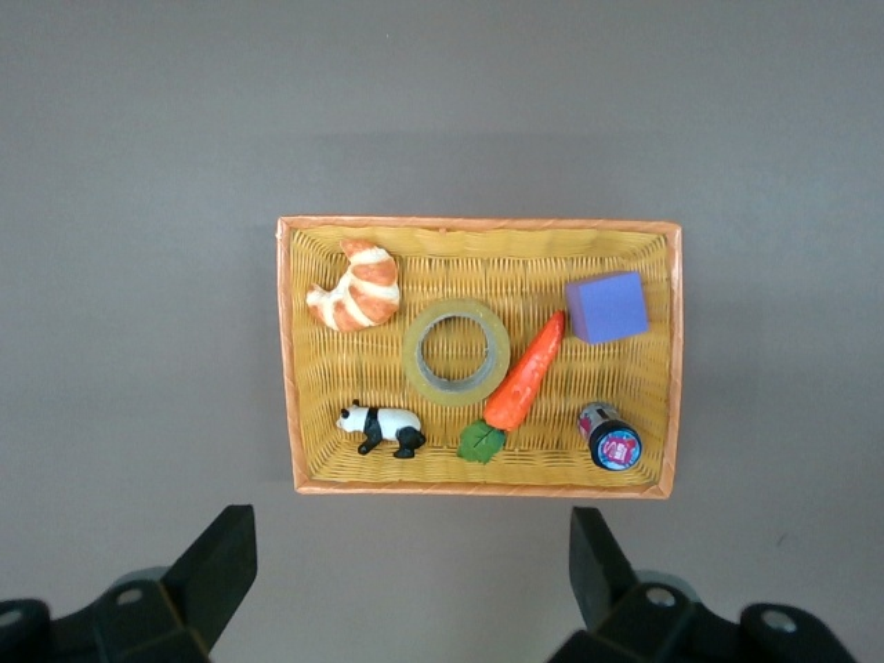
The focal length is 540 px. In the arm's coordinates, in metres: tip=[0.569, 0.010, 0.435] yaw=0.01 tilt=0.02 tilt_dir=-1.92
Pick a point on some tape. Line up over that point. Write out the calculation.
Tape: pixel (446, 392)
Spot straight below the gripper: (440, 352)
Gap right in the picture ≈ 0.008 m
Gap up in the picture ≈ -0.036 m
Picture right, in the arm's axes = (cos(yaw), sin(yaw)) = (cos(0.01), sin(0.01)) = (1.000, 0.010)
Picture up, in the arm's axes = (-sin(yaw), cos(yaw)) = (-0.010, 1.000)
Move = gap right * picture right + gap up * picture up = 0.008 * (1.000, 0.010) + (-0.036) * (-0.010, 1.000) = (0.008, -0.036) m
New position = tip + move = (0.569, 0.010) + (0.008, -0.036) = (0.577, -0.026) m
Length of the move = sqrt(0.008^2 + (-0.036)^2) = 0.037 m
Lined up already (within 0.02 m)? 0.037 >= 0.02, so no
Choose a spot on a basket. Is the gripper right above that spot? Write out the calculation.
Basket: pixel (511, 263)
Spot straight below the gripper: (440, 352)
Gap right in the picture ≈ 0.080 m
Gap up in the picture ≈ 0.097 m
Picture right, in the arm's axes = (cos(yaw), sin(yaw)) = (cos(0.01), sin(0.01)) = (1.000, 0.010)
Picture up, in the arm's axes = (-sin(yaw), cos(yaw)) = (-0.010, 1.000)
Move = gap right * picture right + gap up * picture up = 0.080 * (1.000, 0.010) + 0.097 * (-0.010, 1.000) = (0.079, 0.098) m
New position = tip + move = (0.569, 0.010) + (0.079, 0.098) = (0.648, 0.108) m
Length of the move = sqrt(0.079^2 + 0.098^2) = 0.126 m
Lined up (within 0.02 m)? 0.126 >= 0.02, so no
